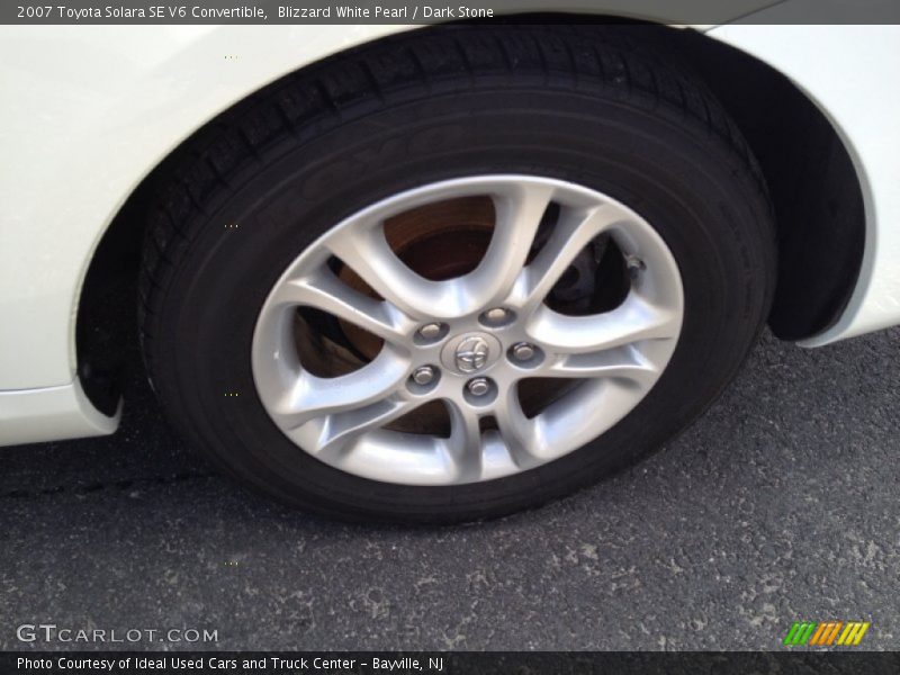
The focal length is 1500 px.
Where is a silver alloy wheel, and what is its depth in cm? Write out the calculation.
Pixel: (468, 338)
Endpoints: (259, 388), (681, 287)
Size in pixels = sqrt((681 - 259)^2 + (388 - 287)^2) = 434 px
Real size: about 45.1 cm
Distance = focal length * real size / size in pixels = 1500 * 45.1 / 434 = 155.9 cm
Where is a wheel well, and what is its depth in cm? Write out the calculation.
Pixel: (750, 105)
Endpoints: (87, 285), (852, 167)
Size in pixels = sqrt((852 - 87)^2 + (285 - 167)^2) = 774 px
Real size: about 82.4 cm
Distance = focal length * real size / size in pixels = 1500 * 82.4 / 774 = 159.7 cm
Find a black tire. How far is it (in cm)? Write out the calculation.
Pixel: (424, 143)
Endpoints: (145, 296), (753, 161)
Size in pixels = sqrt((753 - 145)^2 + (296 - 161)^2) = 623 px
Real size: about 59.0 cm
Distance = focal length * real size / size in pixels = 1500 * 59.0 / 623 = 142.1 cm
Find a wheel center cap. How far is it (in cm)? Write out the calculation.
Pixel: (470, 352)
Endpoints: (441, 359), (502, 347)
Size in pixels = sqrt((502 - 441)^2 + (359 - 347)^2) = 62 px
Real size: about 6.4 cm
Distance = focal length * real size / size in pixels = 1500 * 6.4 / 62 = 154.8 cm
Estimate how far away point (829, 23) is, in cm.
136.5
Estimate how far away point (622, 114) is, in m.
1.409
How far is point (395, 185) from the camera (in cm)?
140.6
